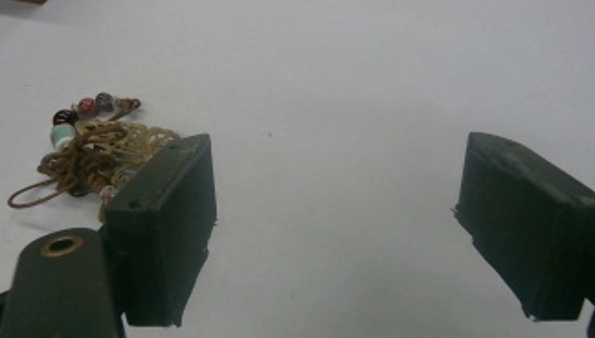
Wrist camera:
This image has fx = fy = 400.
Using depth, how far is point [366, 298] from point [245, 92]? Approx. 10.6 cm.
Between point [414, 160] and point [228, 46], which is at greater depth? Point [228, 46].
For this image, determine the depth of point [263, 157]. Approx. 16.8 cm.
